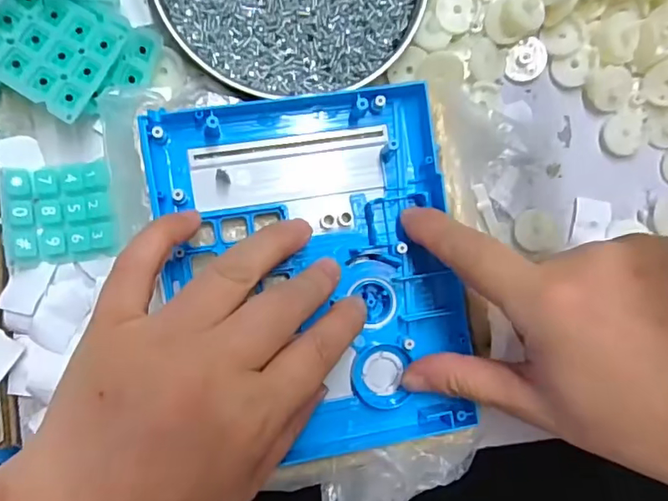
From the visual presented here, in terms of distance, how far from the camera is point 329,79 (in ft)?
0.909

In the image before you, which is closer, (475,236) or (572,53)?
(475,236)

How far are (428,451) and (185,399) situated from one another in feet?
0.424

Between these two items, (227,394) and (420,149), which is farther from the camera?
(420,149)

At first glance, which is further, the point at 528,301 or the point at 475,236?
the point at 475,236

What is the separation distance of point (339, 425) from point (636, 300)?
13.5cm

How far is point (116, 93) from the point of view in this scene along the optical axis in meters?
0.247

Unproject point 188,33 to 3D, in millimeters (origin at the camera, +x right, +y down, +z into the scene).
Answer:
(-74, -109, 266)

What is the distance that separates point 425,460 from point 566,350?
0.316ft

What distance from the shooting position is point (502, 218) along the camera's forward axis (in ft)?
0.947

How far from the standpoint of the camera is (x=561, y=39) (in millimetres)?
295

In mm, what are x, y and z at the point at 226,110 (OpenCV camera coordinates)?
(-50, -64, 241)

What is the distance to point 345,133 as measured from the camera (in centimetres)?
25.6

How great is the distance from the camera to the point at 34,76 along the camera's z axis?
0.247 m

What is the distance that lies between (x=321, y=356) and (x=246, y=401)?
38mm

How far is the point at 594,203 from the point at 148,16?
0.259 metres

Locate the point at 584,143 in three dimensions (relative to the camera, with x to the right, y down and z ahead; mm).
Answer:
(141, -60, 300)

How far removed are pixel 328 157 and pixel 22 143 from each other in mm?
154

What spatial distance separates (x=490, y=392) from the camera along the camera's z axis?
21.5 cm

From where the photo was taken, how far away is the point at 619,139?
29.7 centimetres

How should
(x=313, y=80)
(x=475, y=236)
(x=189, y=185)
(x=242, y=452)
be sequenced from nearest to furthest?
1. (x=242, y=452)
2. (x=475, y=236)
3. (x=189, y=185)
4. (x=313, y=80)

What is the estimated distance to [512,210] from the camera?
0.948ft

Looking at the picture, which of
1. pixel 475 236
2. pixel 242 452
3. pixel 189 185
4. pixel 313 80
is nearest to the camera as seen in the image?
pixel 242 452
